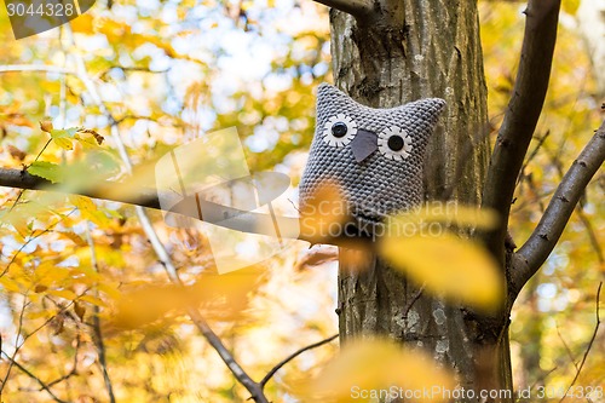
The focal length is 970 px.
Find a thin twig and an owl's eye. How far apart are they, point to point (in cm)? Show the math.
Thin twig: at (293, 357), depth ~ 144.0 cm
Owl's eye: at (395, 143), depth ~ 124.2 cm
Difference in the image plane ~ 33.5 cm
Depth difference = 144.0 - 124.2 = 19.8 cm
Distance = sqrt(difference in the image plane**2 + depth difference**2) = sqrt(33.5**2 + 19.8**2) = 38.9 cm
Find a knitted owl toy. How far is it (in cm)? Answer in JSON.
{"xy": [369, 154], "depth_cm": 125.0}
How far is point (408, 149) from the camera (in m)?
1.246
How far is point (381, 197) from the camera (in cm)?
123.3
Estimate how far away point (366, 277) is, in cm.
126.7
